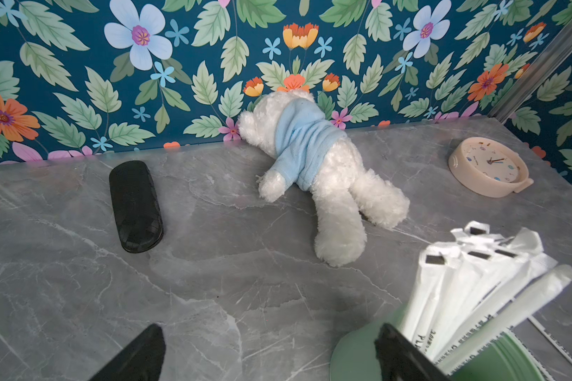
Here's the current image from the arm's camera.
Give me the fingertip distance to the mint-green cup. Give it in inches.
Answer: 7.4
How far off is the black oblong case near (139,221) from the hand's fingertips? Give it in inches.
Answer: 12.5
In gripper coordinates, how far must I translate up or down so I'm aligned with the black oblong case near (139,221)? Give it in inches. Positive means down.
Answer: 3.6
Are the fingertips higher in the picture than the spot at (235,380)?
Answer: yes
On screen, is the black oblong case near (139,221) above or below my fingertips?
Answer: above
